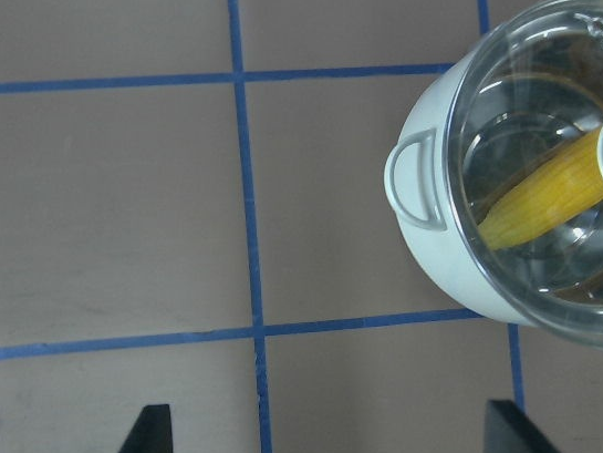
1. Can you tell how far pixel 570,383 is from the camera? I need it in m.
0.491 m or so.
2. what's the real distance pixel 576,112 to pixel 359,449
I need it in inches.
Somewhere around 14.0 in.
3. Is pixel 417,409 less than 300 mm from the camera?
No
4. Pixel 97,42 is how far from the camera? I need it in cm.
It's roughly 46.4 cm from the lens.
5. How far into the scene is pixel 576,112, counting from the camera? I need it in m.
I'd estimate 0.451 m.
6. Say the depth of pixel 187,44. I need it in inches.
The depth is 18.6 in.
